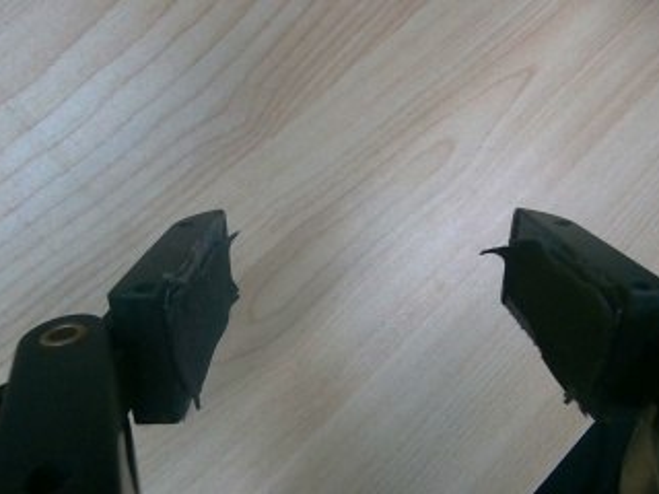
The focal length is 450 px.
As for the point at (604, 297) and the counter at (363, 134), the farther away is the counter at (363, 134).
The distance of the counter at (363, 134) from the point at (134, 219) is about 0.089 m.
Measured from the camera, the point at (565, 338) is 0.084 m away.
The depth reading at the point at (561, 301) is 0.085 m.
